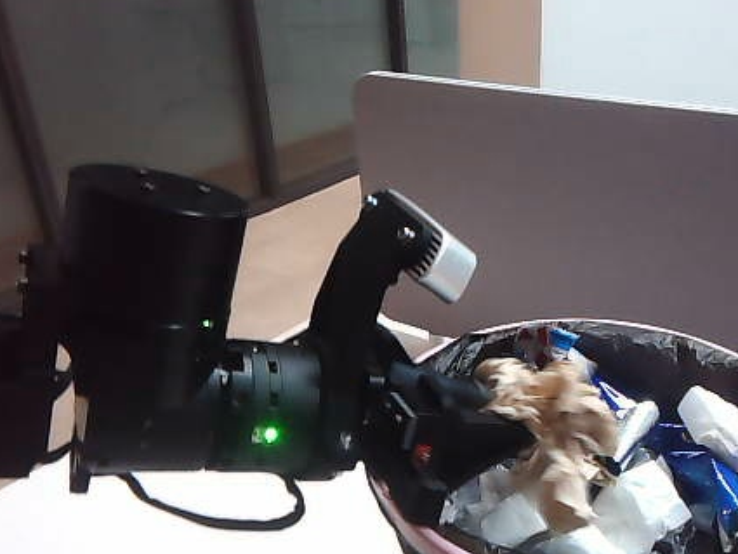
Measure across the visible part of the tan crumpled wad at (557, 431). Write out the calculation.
True span ≈ 8.8 cm
Edges: (535, 366), (590, 526)
Apparent span = √((590 − 535)² + (526 − 366)²) = 169 px
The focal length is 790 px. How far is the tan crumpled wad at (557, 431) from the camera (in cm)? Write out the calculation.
Depth = focal length × true span / apparent span = 790 × 8.8 / 169 = 41.1 cm
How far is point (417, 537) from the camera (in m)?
0.367
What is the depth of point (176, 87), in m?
3.287
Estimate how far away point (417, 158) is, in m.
0.916
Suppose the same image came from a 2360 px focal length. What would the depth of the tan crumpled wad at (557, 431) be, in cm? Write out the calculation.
Depth = focal length × true span / apparent span = 2360 × 8.8 / 169 = 122.9 cm
